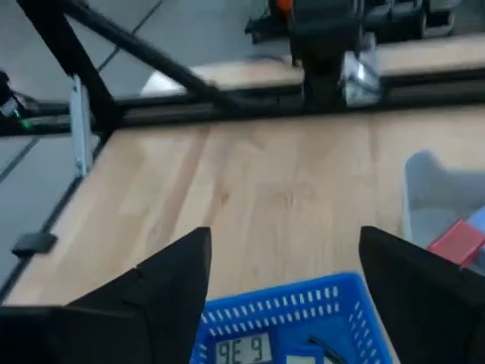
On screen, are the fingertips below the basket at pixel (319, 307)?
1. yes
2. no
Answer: 2
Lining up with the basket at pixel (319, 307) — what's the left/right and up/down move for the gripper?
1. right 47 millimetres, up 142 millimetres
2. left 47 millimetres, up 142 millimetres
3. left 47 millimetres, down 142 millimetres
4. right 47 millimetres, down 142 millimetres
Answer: 4
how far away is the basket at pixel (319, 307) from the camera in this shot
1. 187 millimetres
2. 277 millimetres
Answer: 2
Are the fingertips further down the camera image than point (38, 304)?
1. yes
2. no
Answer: 2
